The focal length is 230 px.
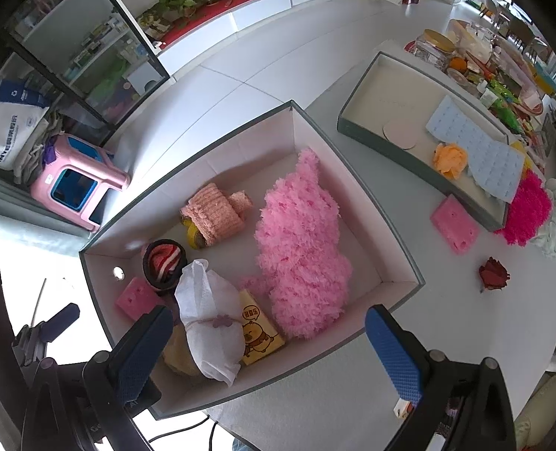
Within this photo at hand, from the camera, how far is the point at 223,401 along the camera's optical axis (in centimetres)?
13.9

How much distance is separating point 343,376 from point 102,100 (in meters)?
1.440

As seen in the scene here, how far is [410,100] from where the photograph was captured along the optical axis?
0.939 feet

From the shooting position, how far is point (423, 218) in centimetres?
25.2

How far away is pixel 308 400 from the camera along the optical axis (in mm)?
213

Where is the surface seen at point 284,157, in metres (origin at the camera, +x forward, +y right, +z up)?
(0.283, 0.008, 0.086)

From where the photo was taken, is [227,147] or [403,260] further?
[227,147]

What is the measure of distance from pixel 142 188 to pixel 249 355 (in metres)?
0.992

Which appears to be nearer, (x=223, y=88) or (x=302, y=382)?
(x=302, y=382)

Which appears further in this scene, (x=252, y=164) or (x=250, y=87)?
(x=250, y=87)

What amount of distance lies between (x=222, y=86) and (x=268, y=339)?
1.212m

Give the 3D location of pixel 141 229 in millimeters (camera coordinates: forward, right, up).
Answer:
(230, -156, -2)

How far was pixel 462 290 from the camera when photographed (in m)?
0.222

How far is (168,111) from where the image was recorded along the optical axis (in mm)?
1036

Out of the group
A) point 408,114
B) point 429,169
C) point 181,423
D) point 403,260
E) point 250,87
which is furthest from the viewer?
point 250,87

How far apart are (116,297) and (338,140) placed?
33.9 cm

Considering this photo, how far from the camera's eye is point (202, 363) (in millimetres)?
159

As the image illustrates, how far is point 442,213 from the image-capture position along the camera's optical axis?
0.234m

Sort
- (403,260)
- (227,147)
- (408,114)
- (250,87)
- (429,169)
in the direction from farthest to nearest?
1. (250,87)
2. (408,114)
3. (429,169)
4. (227,147)
5. (403,260)

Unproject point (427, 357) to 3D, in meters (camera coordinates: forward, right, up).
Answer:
(0.062, 0.058, -0.048)

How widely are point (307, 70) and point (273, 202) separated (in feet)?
3.677

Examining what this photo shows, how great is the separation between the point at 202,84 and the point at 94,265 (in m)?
1.214

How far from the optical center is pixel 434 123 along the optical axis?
0.261 metres
